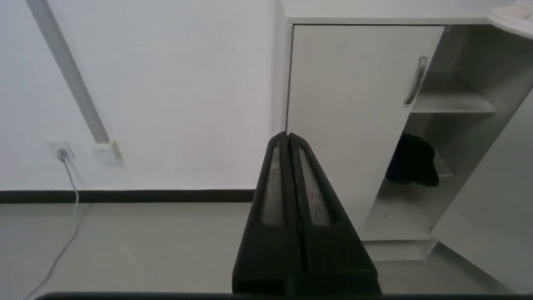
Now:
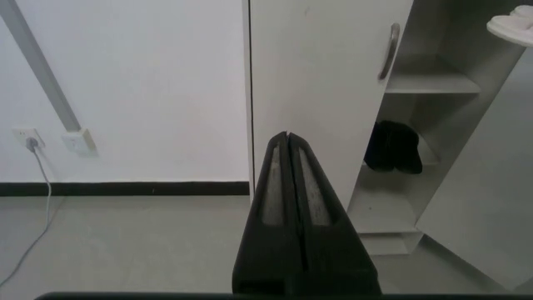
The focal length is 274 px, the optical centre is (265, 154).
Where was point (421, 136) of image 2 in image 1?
[437, 150]
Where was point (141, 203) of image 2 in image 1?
[163, 210]
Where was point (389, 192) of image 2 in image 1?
[403, 200]
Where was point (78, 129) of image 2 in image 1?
[107, 141]
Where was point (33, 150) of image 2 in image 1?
[63, 160]
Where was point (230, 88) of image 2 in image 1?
[254, 103]
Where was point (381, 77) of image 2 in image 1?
[407, 102]
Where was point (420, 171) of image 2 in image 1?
[436, 184]
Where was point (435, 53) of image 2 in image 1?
[450, 71]
